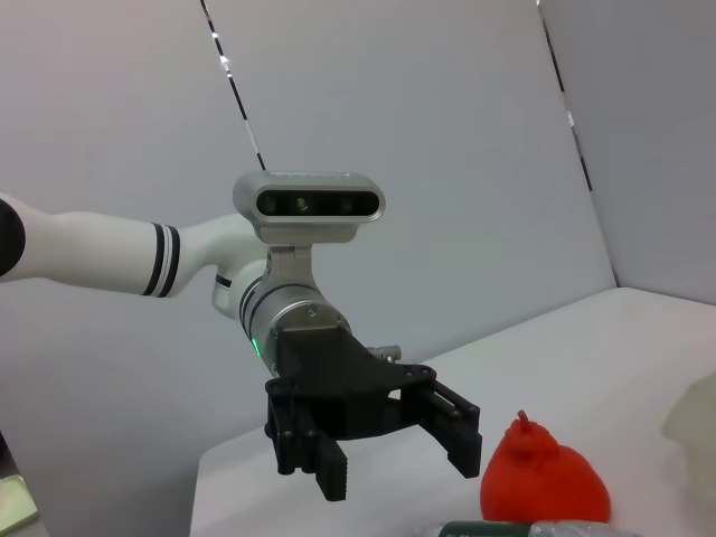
Q1. Check whether the distance from the camera to the spot at pixel (113, 303) is below 1 m.
A1. Yes.

Q2. The spot at pixel (228, 91) and the spot at pixel (85, 163): distance?
A2. 0.190 m.

Q3. Give me the range from the camera to the spot at pixel (228, 91).
A3. 0.827 m.

Q4. Could you estimate how far the spot at pixel (613, 349) is from the camera?
A4. 0.733 m.

Q5. I want to know how far the spot at pixel (418, 27) is from the camera.
A5. 0.857 m.

Q6. What is the true 3D distance from the spot at pixel (418, 27) to the spot at pixel (113, 303)?
A6. 0.512 m.

